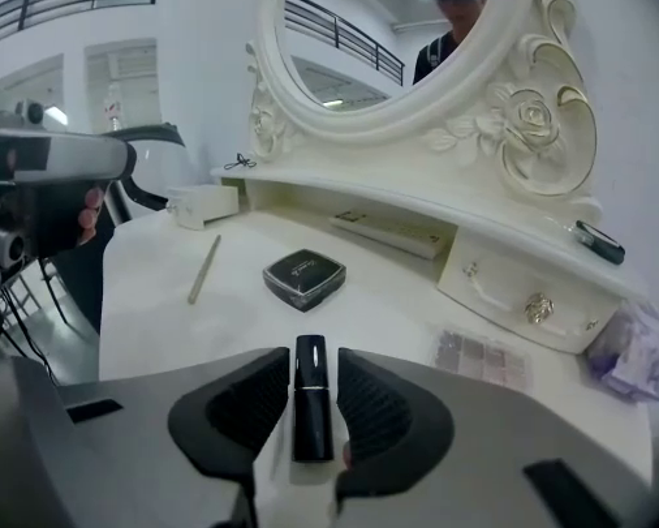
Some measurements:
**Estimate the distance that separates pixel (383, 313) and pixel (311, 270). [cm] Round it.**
Approximately 8 cm

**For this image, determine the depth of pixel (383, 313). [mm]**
Approximately 176 mm

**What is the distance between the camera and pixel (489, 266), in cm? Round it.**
Approximately 15 cm

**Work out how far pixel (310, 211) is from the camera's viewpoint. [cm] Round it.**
Approximately 40 cm

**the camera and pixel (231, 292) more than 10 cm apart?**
Yes

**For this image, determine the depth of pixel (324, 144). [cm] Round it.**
Approximately 33 cm

